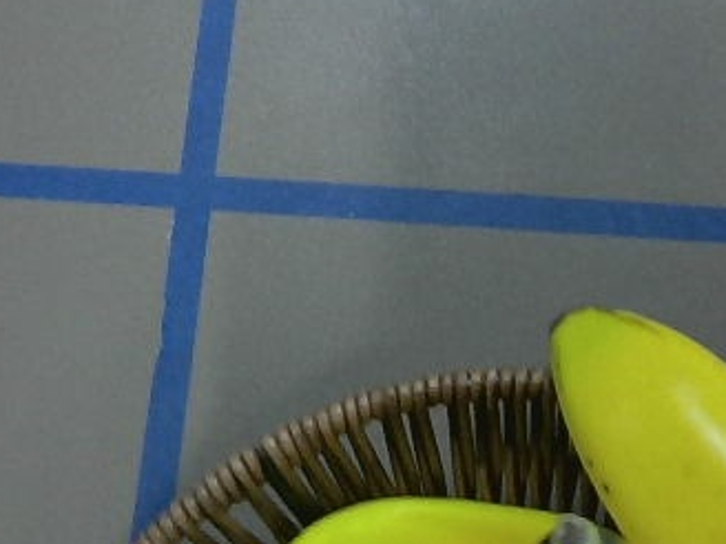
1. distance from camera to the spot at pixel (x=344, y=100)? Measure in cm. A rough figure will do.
29
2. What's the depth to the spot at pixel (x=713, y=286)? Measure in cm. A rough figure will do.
27
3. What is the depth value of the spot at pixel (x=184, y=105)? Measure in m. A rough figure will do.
0.29
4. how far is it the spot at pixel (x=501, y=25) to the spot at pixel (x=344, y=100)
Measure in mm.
51
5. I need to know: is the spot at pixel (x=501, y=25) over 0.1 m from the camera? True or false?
true
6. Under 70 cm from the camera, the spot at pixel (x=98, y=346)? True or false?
true
